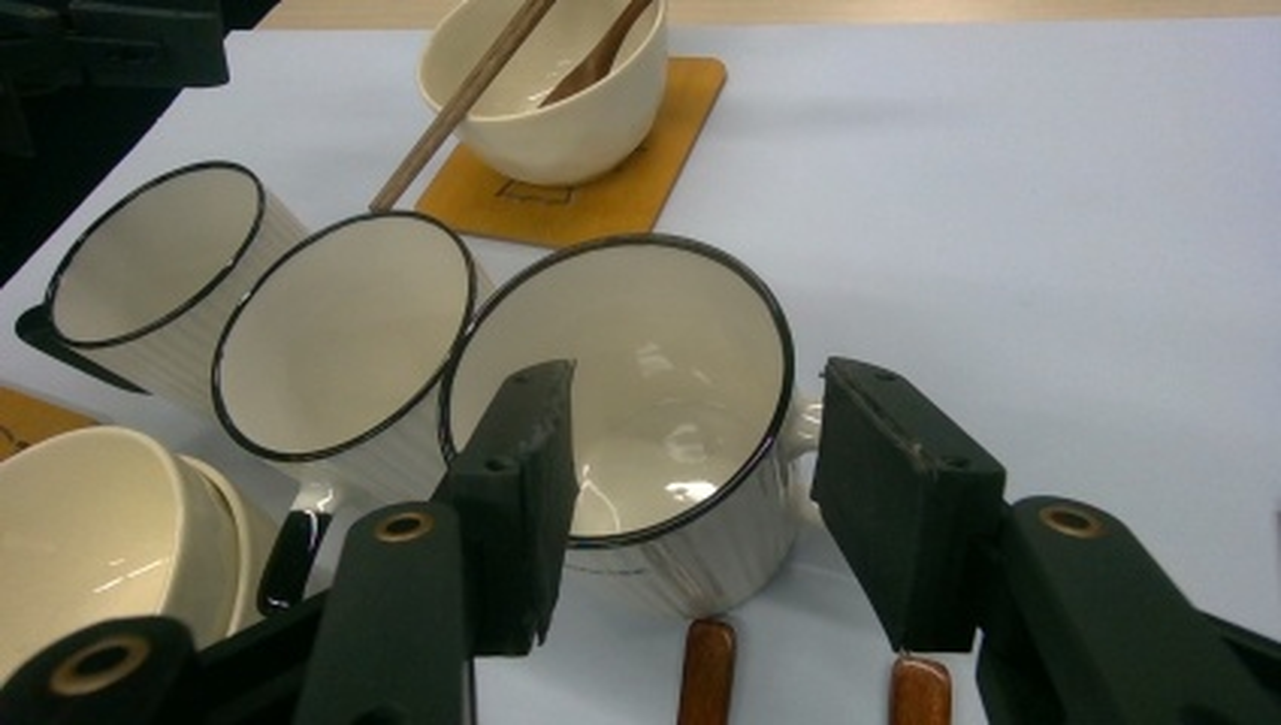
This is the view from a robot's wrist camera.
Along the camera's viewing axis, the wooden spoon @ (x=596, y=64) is 12.1 inches out.
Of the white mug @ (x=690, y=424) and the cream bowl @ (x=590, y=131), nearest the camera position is the white mug.
